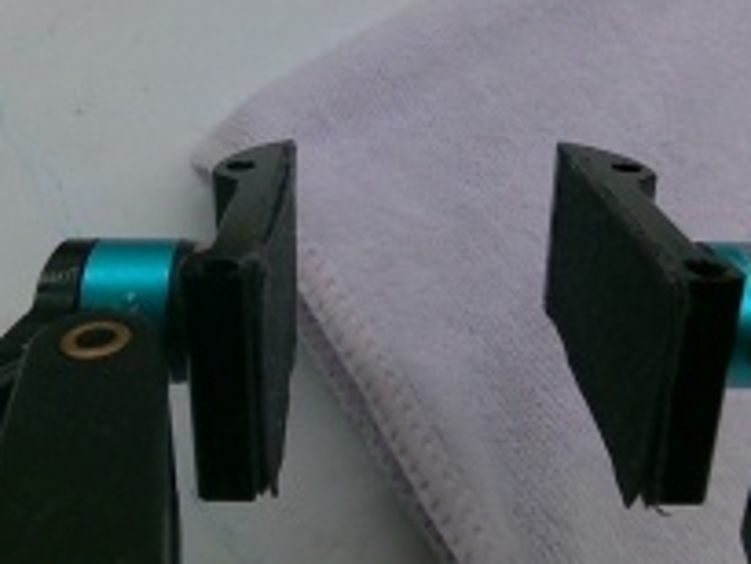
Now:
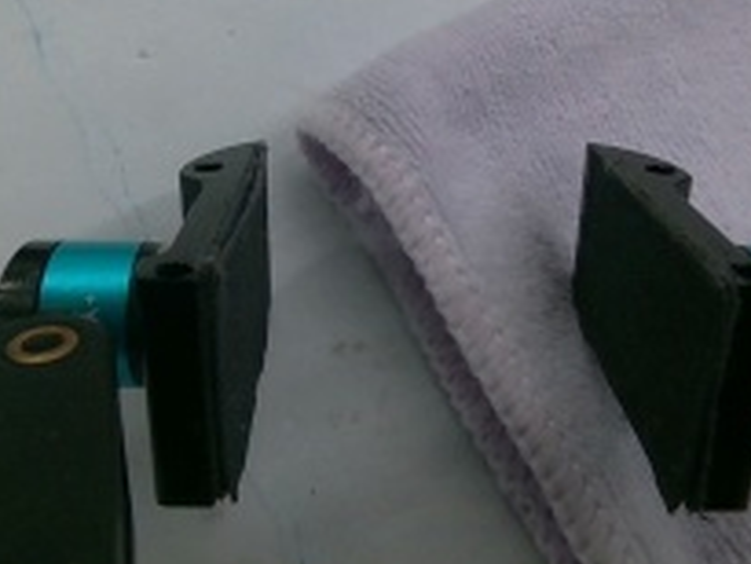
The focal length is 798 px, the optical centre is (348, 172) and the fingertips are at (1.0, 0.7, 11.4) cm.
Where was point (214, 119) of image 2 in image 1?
[134, 157]
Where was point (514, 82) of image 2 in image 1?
[349, 104]
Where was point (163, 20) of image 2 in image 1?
[93, 84]
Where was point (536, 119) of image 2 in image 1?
[371, 132]
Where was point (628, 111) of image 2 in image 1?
[449, 120]
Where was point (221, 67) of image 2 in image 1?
[139, 117]
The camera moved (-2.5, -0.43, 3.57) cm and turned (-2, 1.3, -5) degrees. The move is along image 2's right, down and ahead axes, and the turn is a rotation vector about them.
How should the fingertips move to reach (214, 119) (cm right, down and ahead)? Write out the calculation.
In image 1: (134, 157)
Lens distortion: small
With the camera's turn undone = (134, 157) rotated by (2, -1.3, 5) degrees = (117, 109)
Shift in x = 117 - 214 = -97 px
Pixels from centre = 117 - 348 = -231 px
Depth = (focal length * move right - pixels from centre * move ahead) / shift = (798 * (-2.5) - (-231) * 3.57) / (-97) = (-1995 - (-824.67)) / (-97) = -1170.33 / (-97) = 12.1 cm
Right of the camera = (x - centre x) * depth / focal length = (214 - 348) * 12.1 / 798 = -2.0 cm
Down from the camera = (y - centre y) * depth / focal length = (119 - 172) * 12.1 / 798 = -0.8 cm
Offset = (right, down, depth) - fingertips = (-2.0, -0.8, 12.1) - (1.0, 0.7, 11.4) = (-3.0, -1.5, 0.7) cm
Would closing now pinch that exact spot? maybe
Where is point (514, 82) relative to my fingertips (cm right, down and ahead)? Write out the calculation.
In image 1: (349, 104)
Lens distortion: small
With the camera's turn undone = (349, 104) rotated by (2, -1.3, 5) degrees = (338, 75)
Shift in x = 338 - 514 = -176 px
Pixels from centre = 338 - 348 = -10 px
Depth = (focal length * move right - pixels from centre * move ahead) / shift = (798 * (-2.5) - (-10) * 3.57) / (-176) = (-1995 - (-35.7)) / (-176) = -1959.3 / (-176) = 11.1 cm
Right of the camera = (x - centre x) * depth / focal length = (514 - 348) * 11.1 / 798 = 2.3 cm
Down from the camera = (y - centre y) * depth / focal length = (82 - 172) * 11.1 / 798 = -1.3 cm
Offset = (right, down, depth) - fingertips = (2.3, -1.3, 11.1) - (1.0, 0.7, 11.4) = (1.3, -2.0, -0.3) cm
Would closing now pinch that exact spot? no
